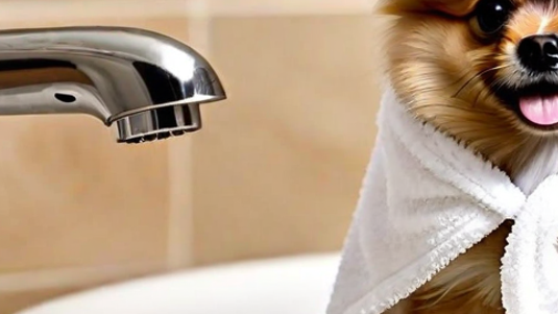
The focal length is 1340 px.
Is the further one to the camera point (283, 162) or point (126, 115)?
point (283, 162)

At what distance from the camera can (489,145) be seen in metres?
0.56

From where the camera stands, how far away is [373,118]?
1.15 metres

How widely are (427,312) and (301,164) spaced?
1.82ft

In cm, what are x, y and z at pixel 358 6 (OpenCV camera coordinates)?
(7, -13, 116)

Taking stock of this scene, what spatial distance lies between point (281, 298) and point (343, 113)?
1.01 ft

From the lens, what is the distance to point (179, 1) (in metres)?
1.10

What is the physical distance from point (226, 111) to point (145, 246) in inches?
5.1

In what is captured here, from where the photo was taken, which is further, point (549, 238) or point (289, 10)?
point (289, 10)

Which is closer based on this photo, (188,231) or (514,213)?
(514,213)

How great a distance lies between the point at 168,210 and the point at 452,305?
56 cm

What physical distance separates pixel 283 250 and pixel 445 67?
61 cm

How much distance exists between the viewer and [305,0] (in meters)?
1.14

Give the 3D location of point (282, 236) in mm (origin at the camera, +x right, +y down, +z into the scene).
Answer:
(3, 68, 1150)

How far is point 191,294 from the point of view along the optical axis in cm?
84

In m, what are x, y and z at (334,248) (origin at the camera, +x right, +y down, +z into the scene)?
(0.05, 0.08, 1.17)

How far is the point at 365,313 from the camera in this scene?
62 centimetres

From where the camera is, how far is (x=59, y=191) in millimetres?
1082

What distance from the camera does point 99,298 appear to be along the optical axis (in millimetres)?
787

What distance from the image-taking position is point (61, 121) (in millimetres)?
1078

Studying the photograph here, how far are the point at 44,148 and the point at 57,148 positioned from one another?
0.4 inches
